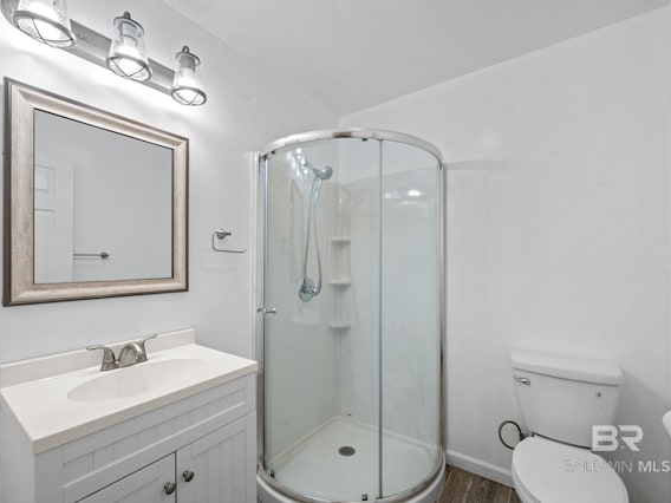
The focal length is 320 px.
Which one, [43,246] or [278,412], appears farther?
[278,412]

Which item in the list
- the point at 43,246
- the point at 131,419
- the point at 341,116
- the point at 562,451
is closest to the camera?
the point at 131,419

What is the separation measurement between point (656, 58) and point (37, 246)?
271cm

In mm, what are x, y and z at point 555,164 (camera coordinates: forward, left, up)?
(1724, -1179, 465)

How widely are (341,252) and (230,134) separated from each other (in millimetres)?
897

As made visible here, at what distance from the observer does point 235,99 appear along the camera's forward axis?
1772 millimetres

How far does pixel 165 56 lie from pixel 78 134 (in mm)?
567

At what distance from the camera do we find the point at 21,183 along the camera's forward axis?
1056mm

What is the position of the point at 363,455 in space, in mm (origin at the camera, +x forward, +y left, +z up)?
(1775, -154, -1132)

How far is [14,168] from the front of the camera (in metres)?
1.04

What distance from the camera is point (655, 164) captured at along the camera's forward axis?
4.94 ft

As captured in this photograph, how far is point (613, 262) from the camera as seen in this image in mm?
1582

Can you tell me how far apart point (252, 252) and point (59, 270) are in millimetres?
871

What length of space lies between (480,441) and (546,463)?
25.5 inches

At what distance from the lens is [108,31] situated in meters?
1.27

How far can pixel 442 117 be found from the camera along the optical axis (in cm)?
210

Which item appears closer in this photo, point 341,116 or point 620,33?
point 620,33

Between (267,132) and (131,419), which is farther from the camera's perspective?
(267,132)

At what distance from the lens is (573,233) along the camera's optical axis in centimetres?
167

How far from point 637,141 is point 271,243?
6.25 feet

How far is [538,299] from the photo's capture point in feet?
5.77

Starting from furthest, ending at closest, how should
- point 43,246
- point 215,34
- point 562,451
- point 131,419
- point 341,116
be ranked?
1. point 341,116
2. point 215,34
3. point 562,451
4. point 43,246
5. point 131,419

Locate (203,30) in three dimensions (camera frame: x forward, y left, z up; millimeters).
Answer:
(1625, 674, 1132)
